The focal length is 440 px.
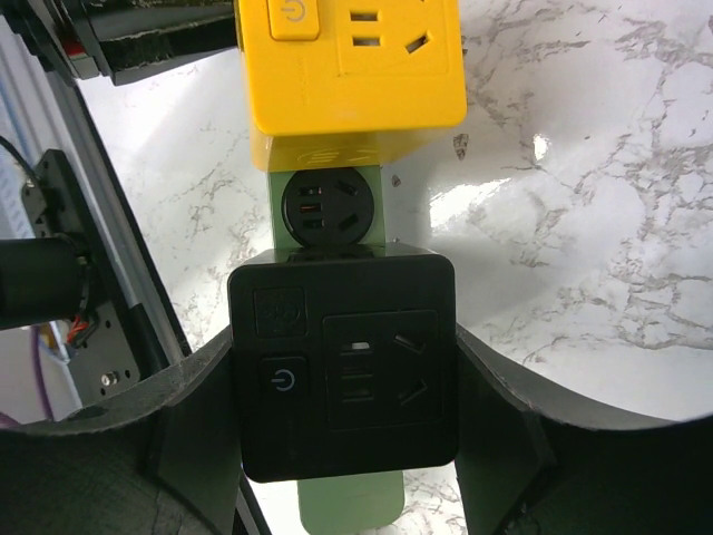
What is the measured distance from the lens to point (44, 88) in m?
0.351

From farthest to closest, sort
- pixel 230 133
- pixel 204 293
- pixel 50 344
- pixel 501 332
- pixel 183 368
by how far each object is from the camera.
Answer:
pixel 50 344, pixel 204 293, pixel 230 133, pixel 501 332, pixel 183 368

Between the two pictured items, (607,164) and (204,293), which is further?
(204,293)

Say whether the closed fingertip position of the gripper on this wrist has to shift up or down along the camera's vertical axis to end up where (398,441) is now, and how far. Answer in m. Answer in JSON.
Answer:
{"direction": "down", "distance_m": 0.026}

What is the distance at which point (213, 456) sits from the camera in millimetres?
98

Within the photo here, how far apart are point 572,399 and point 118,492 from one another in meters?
0.076

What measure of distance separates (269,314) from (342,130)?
50mm

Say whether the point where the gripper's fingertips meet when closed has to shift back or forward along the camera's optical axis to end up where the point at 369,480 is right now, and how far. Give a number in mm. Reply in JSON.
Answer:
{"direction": "forward", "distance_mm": 27}

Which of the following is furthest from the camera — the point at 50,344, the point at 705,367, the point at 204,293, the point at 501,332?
the point at 50,344

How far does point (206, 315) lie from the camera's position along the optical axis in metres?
0.281

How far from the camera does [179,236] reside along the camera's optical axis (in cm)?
28.7

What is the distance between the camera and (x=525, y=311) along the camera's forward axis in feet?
0.591

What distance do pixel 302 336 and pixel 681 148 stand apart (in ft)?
0.470

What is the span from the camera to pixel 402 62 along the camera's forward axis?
0.360 ft

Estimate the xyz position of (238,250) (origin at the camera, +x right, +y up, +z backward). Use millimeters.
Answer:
(-69, 11, -260)

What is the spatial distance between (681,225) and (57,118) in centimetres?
41.8

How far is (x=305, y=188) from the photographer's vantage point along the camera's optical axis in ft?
0.540

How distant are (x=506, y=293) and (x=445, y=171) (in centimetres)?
5.9

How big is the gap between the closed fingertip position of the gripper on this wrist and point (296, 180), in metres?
0.059

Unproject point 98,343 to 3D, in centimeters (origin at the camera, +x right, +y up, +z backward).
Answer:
(-19.5, -5.7, -32.9)

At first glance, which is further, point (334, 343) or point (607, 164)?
point (607, 164)

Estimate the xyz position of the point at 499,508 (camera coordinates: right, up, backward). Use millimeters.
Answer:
(29, -48, -87)

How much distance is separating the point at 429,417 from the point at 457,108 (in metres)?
0.082

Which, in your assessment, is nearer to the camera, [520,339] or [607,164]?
[607,164]

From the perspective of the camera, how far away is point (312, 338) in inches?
4.44

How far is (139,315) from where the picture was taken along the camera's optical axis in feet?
1.041

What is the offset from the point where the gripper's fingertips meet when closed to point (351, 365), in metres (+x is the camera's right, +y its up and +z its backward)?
(0.001, -0.004, 0.035)
